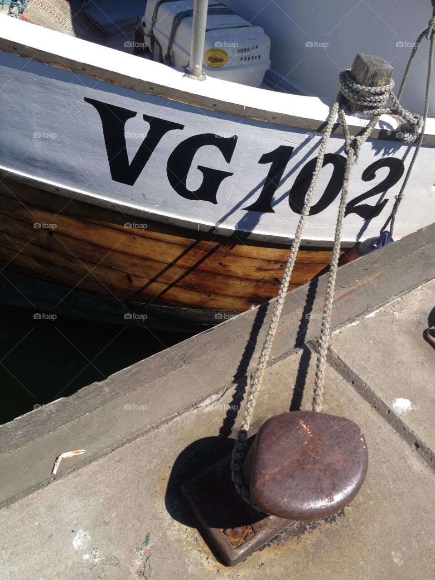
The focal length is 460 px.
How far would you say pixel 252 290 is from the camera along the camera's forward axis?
3977mm

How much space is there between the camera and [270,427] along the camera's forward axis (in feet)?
5.63

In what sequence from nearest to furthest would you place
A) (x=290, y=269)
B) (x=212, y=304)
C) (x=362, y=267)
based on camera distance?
(x=290, y=269) < (x=362, y=267) < (x=212, y=304)

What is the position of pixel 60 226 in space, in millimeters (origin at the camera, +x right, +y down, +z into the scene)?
(-1173, -474, 3477)

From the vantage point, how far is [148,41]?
4230mm

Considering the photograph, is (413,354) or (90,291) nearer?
(413,354)

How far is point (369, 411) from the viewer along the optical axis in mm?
2389

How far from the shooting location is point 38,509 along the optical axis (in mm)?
1943

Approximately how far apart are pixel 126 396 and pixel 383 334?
1531mm

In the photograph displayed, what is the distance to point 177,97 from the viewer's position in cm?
273

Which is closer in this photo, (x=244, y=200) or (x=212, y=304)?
(x=244, y=200)

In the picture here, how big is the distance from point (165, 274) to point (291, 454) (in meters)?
2.36

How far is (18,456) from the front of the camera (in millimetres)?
2061

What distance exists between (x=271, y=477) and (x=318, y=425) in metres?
0.27

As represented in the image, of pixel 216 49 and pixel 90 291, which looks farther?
pixel 90 291

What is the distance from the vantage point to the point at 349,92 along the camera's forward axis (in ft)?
9.20

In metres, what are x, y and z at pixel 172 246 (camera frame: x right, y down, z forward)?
(-0.34, -0.33, 3.52)

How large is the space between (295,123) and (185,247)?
1.20m

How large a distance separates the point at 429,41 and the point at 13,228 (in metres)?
3.31

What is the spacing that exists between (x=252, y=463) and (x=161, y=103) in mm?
2099

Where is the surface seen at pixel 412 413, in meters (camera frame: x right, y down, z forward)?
(1.01, 0.64, 2.40)

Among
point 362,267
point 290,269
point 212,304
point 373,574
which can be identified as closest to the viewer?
point 373,574

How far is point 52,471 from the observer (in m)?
2.05
